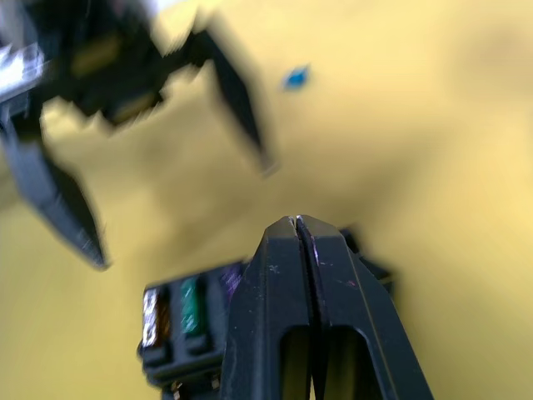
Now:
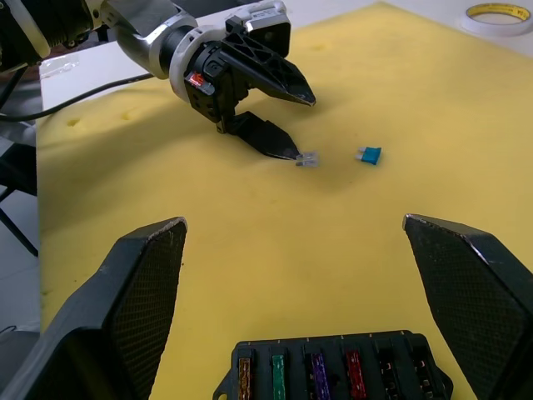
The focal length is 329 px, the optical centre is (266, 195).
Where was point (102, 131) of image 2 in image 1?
hidden
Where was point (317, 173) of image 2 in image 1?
hidden
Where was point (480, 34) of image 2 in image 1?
out of view
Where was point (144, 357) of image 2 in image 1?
on the gripper
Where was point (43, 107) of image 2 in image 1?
out of view
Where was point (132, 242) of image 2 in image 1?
on the gripper
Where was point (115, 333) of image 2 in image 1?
on the gripper
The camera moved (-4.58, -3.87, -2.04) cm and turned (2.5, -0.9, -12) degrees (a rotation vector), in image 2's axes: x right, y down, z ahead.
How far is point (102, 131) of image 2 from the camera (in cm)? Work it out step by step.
In image 1: hidden, so can't triangulate
Depth: about 33.2 cm
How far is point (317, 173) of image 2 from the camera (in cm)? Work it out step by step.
In image 1: hidden, so can't triangulate
Depth: about 26.0 cm
